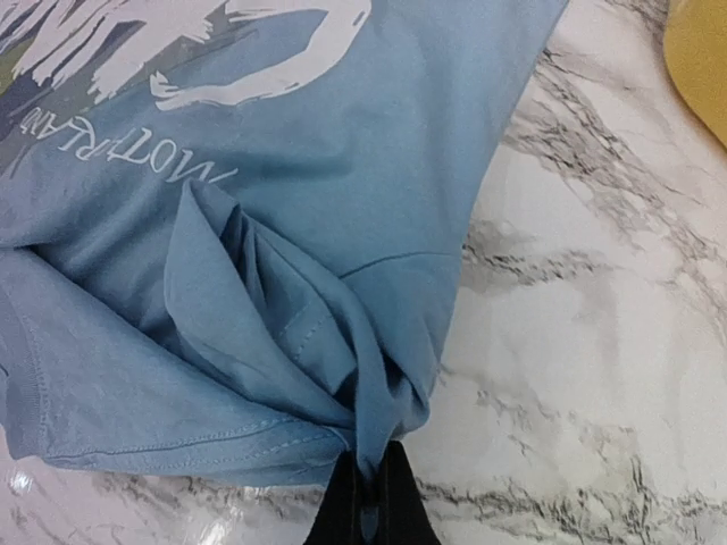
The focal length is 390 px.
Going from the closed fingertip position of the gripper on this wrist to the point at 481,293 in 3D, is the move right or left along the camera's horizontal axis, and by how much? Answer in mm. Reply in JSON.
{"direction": "right", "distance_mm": 46}

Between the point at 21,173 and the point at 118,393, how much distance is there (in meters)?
0.144

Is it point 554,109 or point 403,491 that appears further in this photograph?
point 554,109

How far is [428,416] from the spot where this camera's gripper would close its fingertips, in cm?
4.7

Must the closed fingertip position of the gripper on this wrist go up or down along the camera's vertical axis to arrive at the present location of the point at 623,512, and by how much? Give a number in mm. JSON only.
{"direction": "down", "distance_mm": 60}

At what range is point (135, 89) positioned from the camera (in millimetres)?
165

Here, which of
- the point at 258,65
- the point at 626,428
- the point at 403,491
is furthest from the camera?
the point at 258,65

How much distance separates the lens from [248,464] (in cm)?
12.7

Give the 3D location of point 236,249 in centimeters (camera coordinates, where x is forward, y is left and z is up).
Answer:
(15.0, 4.6, 0.8)

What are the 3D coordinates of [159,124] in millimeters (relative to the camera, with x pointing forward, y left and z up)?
(161, 92, 69)

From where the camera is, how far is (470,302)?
0.140 metres

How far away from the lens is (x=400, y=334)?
139mm

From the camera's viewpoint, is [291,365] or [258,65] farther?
[258,65]

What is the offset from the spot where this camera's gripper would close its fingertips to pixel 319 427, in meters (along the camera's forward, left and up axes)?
(0.030, 0.013, -0.001)

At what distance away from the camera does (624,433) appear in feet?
0.428

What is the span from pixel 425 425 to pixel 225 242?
104mm

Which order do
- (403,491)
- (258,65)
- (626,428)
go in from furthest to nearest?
(258,65) > (626,428) > (403,491)

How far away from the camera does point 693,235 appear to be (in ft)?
0.452

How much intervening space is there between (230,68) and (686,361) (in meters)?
0.256

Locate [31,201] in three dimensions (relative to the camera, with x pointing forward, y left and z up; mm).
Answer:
(160, 175, 37)

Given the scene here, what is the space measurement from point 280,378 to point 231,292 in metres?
0.037

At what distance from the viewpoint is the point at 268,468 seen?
128 millimetres

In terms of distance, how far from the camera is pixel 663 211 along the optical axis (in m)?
0.140

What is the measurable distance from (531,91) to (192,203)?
154mm

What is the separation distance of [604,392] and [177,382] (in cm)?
17.2

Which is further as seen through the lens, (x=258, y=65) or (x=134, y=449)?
(x=258, y=65)

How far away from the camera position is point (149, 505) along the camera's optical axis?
5.32 inches
